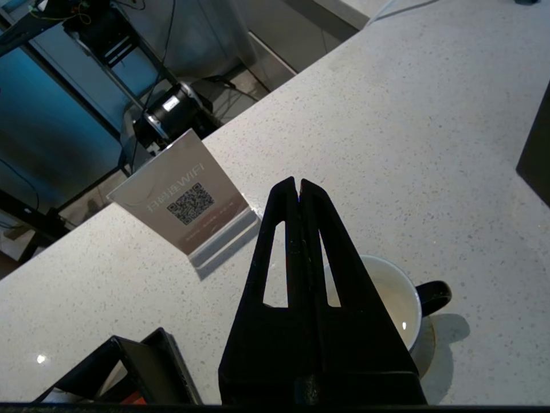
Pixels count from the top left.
Operator: What's the range from the camera to the surface at [389, 210]?
Robot: About 41.8 centimetres.
Operator: So how far away from us is the surface at [486, 97] in this picture?
Robot: About 44.7 centimetres.
Operator: is the surface at [451, 251] nearer to camera compared to the surface at [208, 100]
Robot: Yep.
Operator: Please report the distance between the lens and the surface at [187, 316].
Robot: About 42.9 centimetres.
Operator: How much distance separates the camera from the surface at [413, 175]?
Robot: About 42.8 centimetres.
